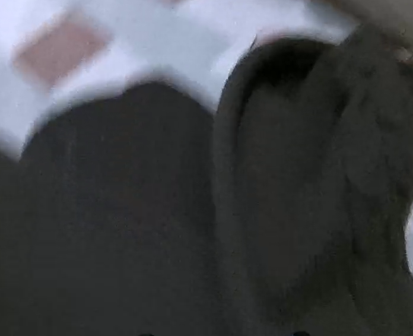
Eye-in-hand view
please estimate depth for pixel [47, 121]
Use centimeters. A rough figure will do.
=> Approx. 31 cm.
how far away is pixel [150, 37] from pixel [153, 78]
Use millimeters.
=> Approx. 49 mm.
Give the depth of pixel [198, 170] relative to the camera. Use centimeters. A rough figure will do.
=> Approx. 28 cm.
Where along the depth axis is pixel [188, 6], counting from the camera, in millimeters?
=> Approx. 382 mm.
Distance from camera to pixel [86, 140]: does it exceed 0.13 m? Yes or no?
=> Yes.
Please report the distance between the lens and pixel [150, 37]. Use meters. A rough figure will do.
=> Approx. 0.36 m.
